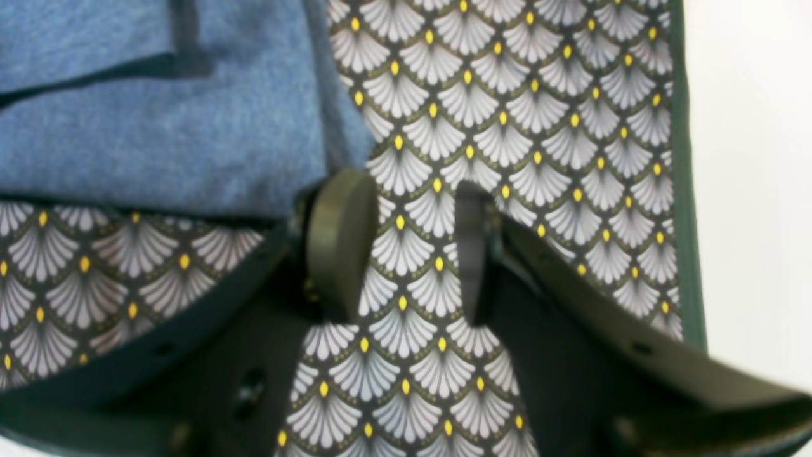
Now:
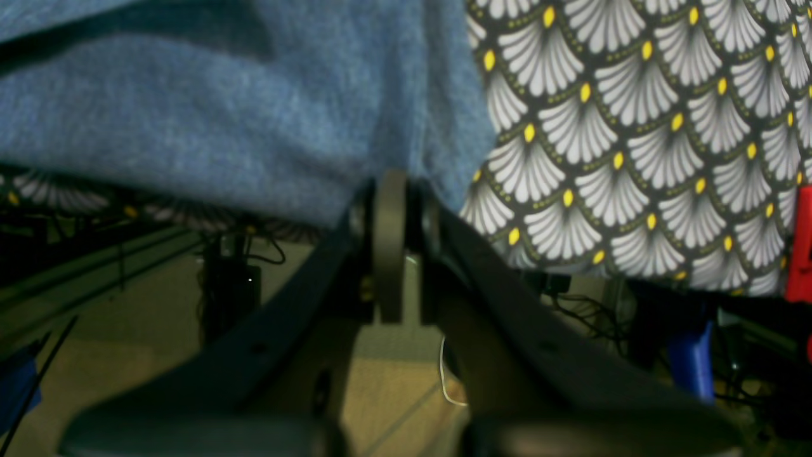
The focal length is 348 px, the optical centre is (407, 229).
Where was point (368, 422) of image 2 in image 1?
out of view
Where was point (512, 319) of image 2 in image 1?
on the gripper
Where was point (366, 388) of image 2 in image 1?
out of view
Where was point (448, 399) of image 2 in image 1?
out of view
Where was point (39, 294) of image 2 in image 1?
out of view
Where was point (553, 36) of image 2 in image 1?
out of view
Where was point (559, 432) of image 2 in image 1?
on the gripper
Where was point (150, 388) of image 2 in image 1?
on the gripper
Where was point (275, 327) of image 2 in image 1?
on the gripper
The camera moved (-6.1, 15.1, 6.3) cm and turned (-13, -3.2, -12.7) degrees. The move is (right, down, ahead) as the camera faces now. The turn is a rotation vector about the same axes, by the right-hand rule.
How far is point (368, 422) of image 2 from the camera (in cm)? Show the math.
In image 1: out of view, so can't triangulate
Estimated depth ≈ 103.2 cm
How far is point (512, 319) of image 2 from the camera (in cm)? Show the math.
In image 1: it moves with the camera, so can't triangulate
Estimated depth ≈ 6.4 cm
